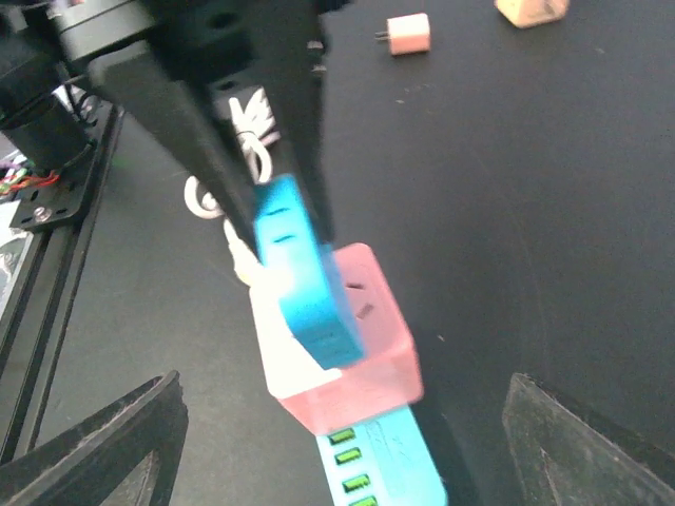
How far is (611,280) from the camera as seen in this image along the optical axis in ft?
0.842

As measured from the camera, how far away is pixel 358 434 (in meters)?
0.197

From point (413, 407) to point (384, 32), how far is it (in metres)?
0.453

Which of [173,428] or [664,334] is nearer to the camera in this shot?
[173,428]

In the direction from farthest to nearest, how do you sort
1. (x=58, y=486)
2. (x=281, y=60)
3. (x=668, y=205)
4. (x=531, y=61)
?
1. (x=531, y=61)
2. (x=668, y=205)
3. (x=281, y=60)
4. (x=58, y=486)

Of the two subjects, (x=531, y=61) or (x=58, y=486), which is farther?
(x=531, y=61)

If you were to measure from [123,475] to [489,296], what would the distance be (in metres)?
0.238

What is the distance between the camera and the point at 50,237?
0.383 meters

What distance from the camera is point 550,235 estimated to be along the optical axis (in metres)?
0.285

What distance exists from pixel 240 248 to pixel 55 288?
171mm

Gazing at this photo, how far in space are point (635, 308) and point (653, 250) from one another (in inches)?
1.92

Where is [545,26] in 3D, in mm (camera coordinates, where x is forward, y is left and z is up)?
(447, -233, 250)

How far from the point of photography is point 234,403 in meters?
0.253

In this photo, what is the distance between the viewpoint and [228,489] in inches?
8.80

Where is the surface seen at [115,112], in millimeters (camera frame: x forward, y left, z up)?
(498, 265, 173)

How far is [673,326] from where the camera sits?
9.18 inches

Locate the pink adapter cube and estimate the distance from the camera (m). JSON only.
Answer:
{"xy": [364, 353], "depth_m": 0.145}

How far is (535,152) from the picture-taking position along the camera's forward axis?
33.6cm
